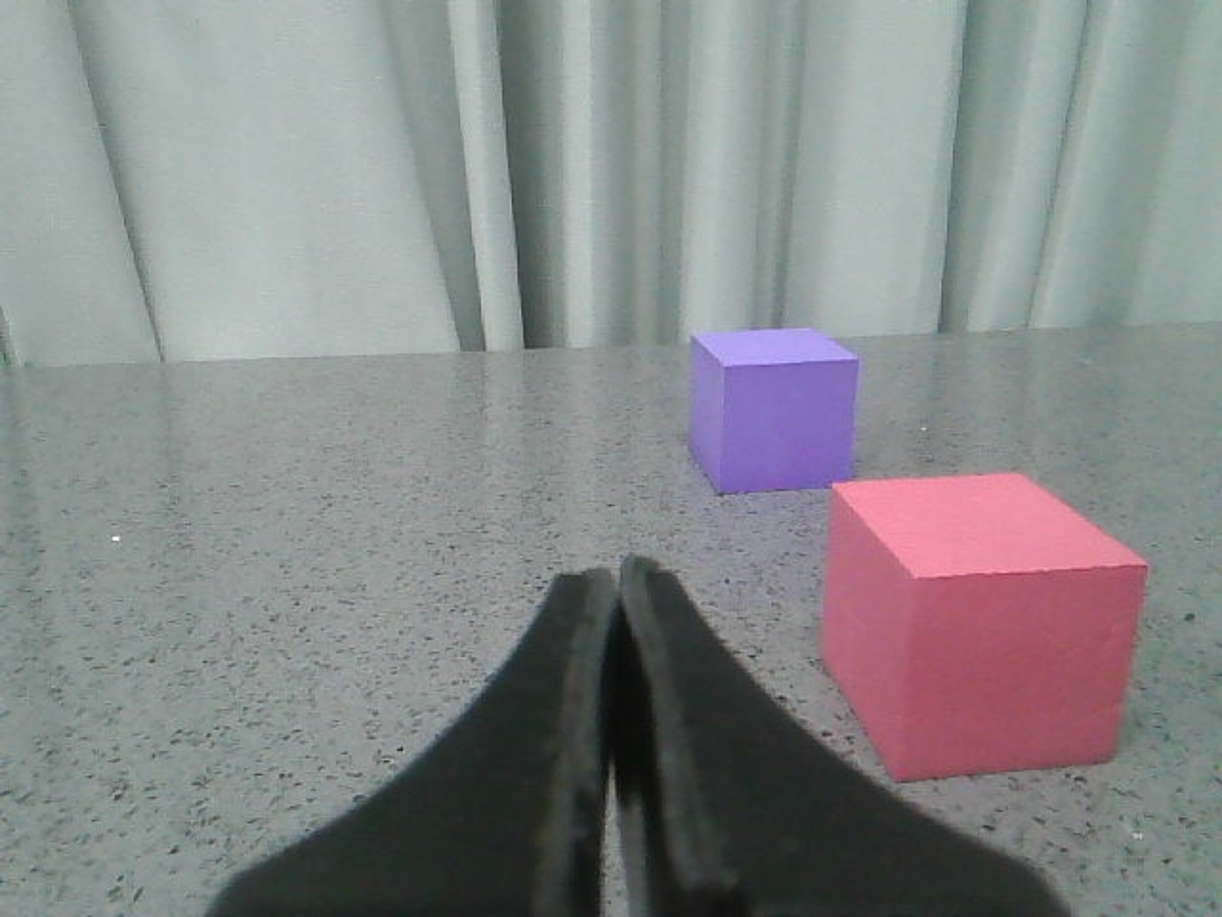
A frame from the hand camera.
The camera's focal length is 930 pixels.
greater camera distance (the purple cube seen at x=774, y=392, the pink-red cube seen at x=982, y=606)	purple cube
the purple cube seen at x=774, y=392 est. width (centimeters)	7.8
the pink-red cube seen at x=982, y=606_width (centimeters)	8.4
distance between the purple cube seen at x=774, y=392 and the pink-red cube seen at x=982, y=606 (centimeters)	18.4
